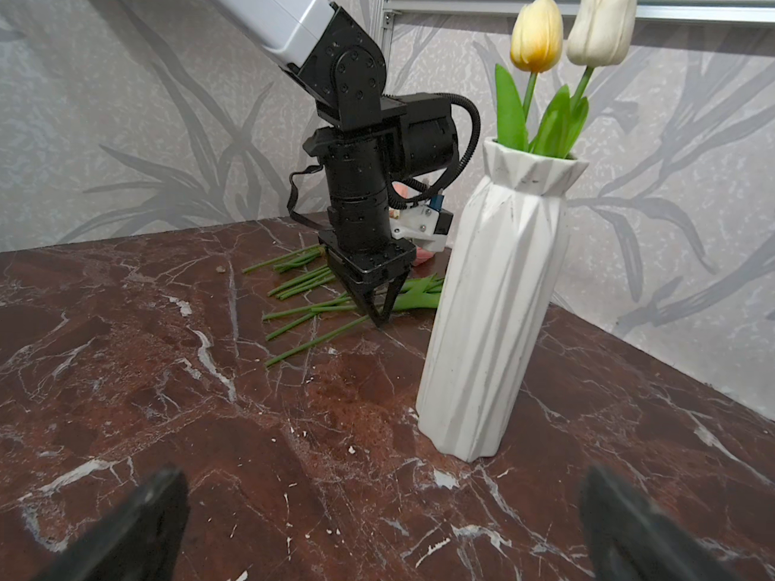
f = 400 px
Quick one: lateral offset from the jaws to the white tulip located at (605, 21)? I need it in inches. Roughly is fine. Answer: Right 5 inches
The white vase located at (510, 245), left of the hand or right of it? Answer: Right
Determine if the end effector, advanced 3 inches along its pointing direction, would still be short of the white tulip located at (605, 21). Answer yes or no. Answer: Yes
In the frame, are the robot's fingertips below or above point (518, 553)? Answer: Above
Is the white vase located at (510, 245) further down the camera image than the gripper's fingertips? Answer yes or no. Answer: No
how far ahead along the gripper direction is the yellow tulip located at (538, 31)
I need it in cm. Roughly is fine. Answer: Approx. 24 centimetres
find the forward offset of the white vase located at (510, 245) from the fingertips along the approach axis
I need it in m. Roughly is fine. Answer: Approx. 0.19 metres
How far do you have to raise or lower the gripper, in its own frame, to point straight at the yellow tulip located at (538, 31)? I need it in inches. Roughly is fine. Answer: Up 4 inches
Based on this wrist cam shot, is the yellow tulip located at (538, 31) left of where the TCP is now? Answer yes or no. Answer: No
